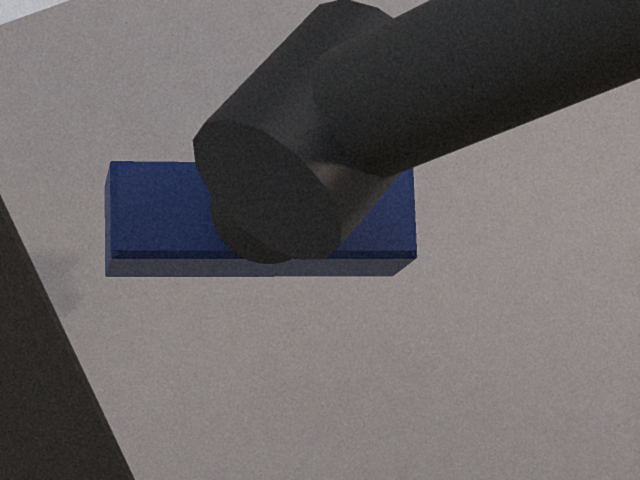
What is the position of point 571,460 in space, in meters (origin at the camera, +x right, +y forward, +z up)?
(0.172, 1.104, -0.151)

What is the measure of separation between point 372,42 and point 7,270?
0.151m

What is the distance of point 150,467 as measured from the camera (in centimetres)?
98.1

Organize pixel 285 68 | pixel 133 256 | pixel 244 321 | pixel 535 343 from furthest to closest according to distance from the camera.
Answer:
pixel 535 343 > pixel 244 321 > pixel 133 256 > pixel 285 68

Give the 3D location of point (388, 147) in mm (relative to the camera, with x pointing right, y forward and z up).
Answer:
(22, 509, 29)

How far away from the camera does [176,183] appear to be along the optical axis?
0.672m

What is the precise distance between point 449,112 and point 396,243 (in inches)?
7.97

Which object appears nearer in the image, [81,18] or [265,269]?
[265,269]

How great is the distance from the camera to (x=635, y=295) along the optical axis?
3.323 feet

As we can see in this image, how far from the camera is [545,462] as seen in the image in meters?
1.097

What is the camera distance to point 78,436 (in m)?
0.445

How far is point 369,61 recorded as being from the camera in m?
0.502

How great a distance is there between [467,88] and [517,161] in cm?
43.7

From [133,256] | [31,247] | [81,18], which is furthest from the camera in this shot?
[31,247]

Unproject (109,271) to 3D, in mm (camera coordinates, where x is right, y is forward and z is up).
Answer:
(-90, 693, -14)

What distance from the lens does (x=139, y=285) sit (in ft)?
2.898

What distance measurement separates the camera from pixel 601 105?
900 millimetres

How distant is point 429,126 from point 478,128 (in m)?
0.015

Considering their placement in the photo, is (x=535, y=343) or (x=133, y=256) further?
(x=535, y=343)

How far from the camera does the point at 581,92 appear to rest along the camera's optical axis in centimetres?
46.4

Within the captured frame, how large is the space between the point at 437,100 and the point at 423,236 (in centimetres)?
44.1

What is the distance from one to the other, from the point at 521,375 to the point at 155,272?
1.290 ft
